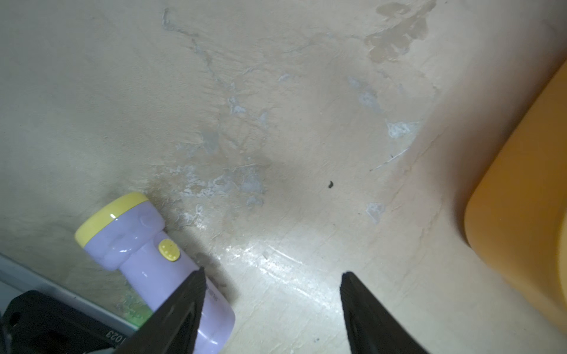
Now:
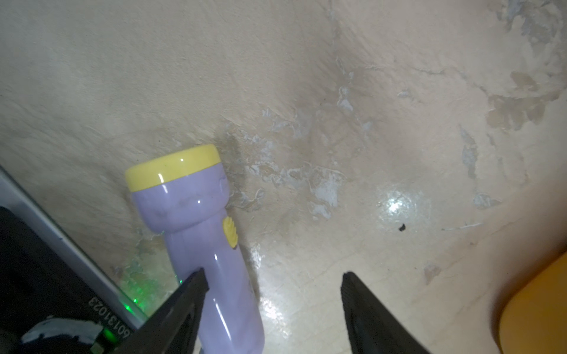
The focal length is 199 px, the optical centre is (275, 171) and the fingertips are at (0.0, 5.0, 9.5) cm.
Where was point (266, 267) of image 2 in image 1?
[227, 262]
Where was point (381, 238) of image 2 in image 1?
[316, 201]
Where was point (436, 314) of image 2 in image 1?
[398, 244]
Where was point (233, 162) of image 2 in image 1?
[169, 194]
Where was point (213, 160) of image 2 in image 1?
[136, 202]
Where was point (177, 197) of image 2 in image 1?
[107, 241]
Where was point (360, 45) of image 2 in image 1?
[230, 59]
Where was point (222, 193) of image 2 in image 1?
[144, 225]
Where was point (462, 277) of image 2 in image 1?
[410, 204]
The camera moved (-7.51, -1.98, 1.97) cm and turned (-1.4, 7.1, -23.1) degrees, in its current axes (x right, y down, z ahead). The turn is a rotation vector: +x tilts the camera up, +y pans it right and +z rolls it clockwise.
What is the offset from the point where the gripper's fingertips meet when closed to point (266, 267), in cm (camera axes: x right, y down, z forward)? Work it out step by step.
Same point in image 1: (227, 262)
Lens distortion: small
With the camera's turn undone = (227, 262) rotated by (1.4, -7.1, 23.1) degrees = (168, 229)
Shift in x = 168 - 266 = -98 px
Pixels from centre = 168 - 275 = -107 px
Depth = (focal length · move right - pixels from centre · move ahead) / shift = (199 · (-7.51) - (-107) · 1.97) / (-98) = (-1494.49 - (-210.79)) / (-98) = -1283.7 / (-98) = 13.1 cm
Right of the camera ≈ -0.6 cm
Down from the camera ≈ 5.9 cm
From the fingertips = (right, down, depth) - fingertips = (-0.6, 5.9, 13.1) - (0.0, 5.0, 9.5) = (-0.6, 0.9, 3.6) cm
If I closed now, would that point be between the fingertips? no
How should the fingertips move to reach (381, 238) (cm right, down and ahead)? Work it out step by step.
Same point in image 1: (316, 201)
Lens distortion: small
With the camera's turn undone = (316, 201) rotated by (1.4, -7.1, 23.1) degrees = (278, 204)
Shift in x = 278 - 381 = -103 px
Pixels from centre = 278 - 275 = 3 px
Depth = (focal length · move right - pixels from centre · move ahead) / shift = (199 · (-7.51) - 3 · 1.97) / (-103) = (-1494.49 - 5.91) / (-103) = -1500.4 / (-103) = 14.6 cm
Right of the camera ≈ 7.9 cm
Down from the camera ≈ 4.6 cm
From the fingertips = (right, down, depth) - fingertips = (7.9, 4.6, 14.6) - (0.0, 5.0, 9.5) = (7.9, -0.4, 5.1) cm
If I closed now, would that point be between the fingertips? no
